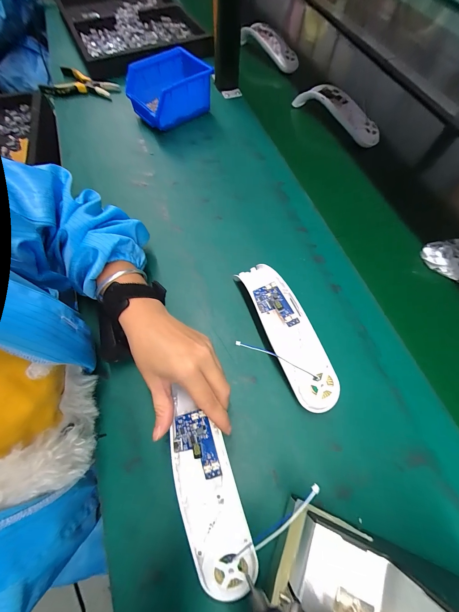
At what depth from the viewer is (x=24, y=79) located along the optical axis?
81.2 centimetres

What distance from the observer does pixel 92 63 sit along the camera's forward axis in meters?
0.521

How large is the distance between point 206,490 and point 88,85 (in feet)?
2.397

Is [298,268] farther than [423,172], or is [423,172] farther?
[423,172]

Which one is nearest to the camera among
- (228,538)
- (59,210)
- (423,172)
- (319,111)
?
(228,538)

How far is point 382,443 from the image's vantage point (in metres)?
0.284

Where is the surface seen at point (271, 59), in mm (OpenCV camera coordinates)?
(96, -565, 586)

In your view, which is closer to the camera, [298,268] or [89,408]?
[89,408]

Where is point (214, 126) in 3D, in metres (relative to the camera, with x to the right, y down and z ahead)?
(-0.029, -0.352, 0.501)

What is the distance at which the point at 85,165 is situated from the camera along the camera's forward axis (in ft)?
1.514

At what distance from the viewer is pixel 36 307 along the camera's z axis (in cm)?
20.4

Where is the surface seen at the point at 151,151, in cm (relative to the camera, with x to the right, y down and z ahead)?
(-14.3, -28.3, 46.7)

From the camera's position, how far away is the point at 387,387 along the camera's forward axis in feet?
1.015

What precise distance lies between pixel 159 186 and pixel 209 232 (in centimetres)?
12.6

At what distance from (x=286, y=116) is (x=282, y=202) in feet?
1.506

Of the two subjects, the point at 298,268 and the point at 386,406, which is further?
the point at 298,268

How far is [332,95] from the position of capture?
1.654ft

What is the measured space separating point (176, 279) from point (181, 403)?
181 mm

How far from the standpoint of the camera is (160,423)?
238 mm

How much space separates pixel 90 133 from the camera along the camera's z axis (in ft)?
1.637

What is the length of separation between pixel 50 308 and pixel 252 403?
22.8 centimetres

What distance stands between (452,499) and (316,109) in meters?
0.657

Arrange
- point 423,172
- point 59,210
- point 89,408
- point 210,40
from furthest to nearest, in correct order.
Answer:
point 423,172 → point 210,40 → point 59,210 → point 89,408
